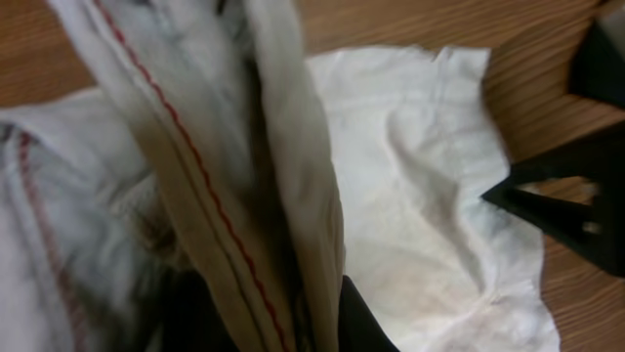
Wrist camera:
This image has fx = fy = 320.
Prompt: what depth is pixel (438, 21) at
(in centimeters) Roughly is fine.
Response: approximately 24 cm

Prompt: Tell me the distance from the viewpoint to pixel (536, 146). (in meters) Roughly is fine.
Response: approximately 0.24 m

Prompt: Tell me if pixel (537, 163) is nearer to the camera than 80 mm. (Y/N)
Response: N

